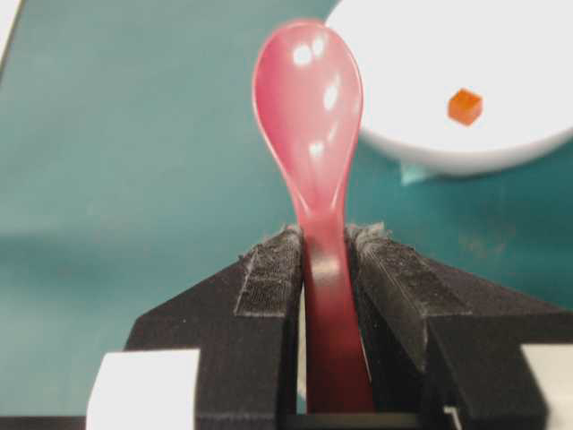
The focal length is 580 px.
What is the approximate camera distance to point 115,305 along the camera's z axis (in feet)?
1.06

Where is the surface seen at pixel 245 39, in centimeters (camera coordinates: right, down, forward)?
(-2.8, -14.0, 44.4)

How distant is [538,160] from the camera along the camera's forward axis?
32.2 cm

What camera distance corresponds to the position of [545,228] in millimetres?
296

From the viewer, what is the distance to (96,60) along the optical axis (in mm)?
468

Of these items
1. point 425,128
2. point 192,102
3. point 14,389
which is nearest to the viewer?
point 14,389

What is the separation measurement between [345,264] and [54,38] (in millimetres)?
443

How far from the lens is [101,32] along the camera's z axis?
491 mm

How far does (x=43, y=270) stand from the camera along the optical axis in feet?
1.14

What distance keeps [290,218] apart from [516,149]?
13.0 cm

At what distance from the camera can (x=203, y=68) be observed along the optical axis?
1.420 ft

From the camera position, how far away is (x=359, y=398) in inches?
5.18

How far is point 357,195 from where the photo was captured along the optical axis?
0.33m

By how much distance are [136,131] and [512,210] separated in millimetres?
251

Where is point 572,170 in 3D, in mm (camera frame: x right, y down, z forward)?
(156, -28, 314)

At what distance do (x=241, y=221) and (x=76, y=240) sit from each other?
0.10 m

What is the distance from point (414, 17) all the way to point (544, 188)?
0.425ft

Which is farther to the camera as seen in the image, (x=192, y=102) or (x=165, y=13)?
(x=165, y=13)

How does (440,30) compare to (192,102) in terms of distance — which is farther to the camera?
(192,102)

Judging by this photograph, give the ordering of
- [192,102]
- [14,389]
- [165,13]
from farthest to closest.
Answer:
1. [165,13]
2. [192,102]
3. [14,389]

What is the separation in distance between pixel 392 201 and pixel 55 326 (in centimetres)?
20.0

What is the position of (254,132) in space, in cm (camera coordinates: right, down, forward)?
(-1.9, -6.0, 38.2)

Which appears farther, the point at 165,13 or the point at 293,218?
the point at 165,13
